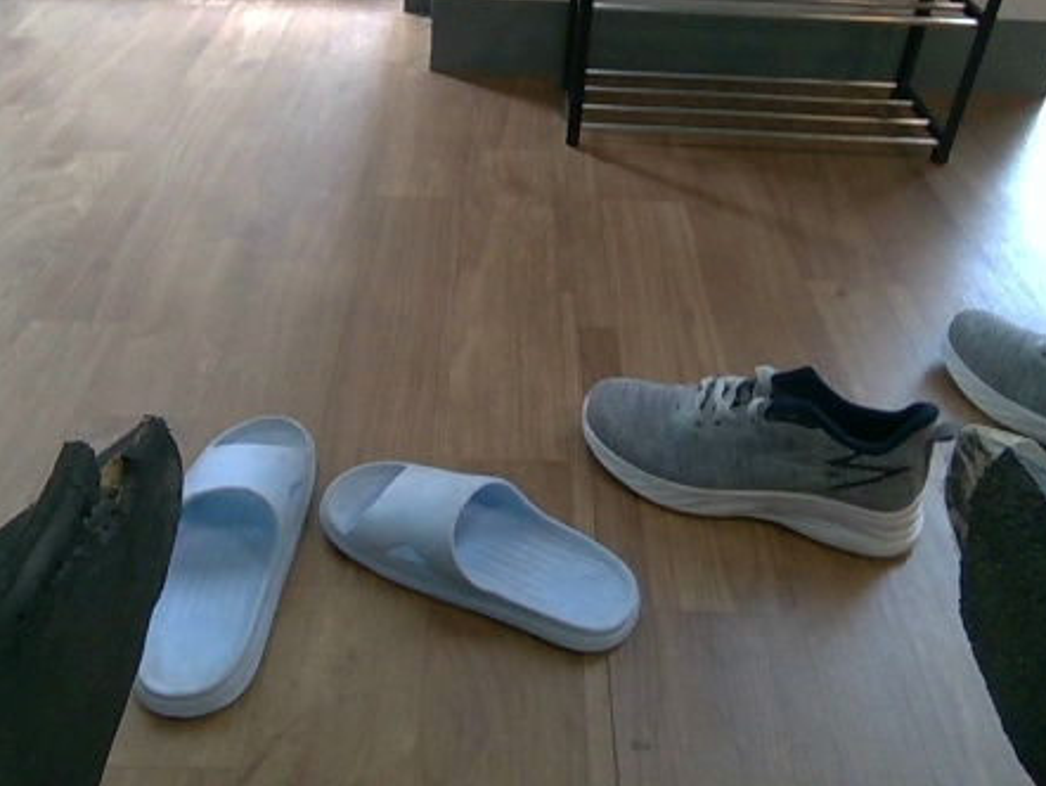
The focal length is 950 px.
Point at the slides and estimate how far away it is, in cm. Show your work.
Location: (476, 555)
Edges: (329, 485), (640, 605)
Size in pixels = sqrt((640 - 329)**2 + (605 - 485)**2) = 333 px
Physical size ~ 24.1 cm
Depth = focal length * physical size / size in pixels = 950 * 24.1 / 333 = 68.8 cm
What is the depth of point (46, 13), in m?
1.705
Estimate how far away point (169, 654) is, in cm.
59.9
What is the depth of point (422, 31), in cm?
161.8
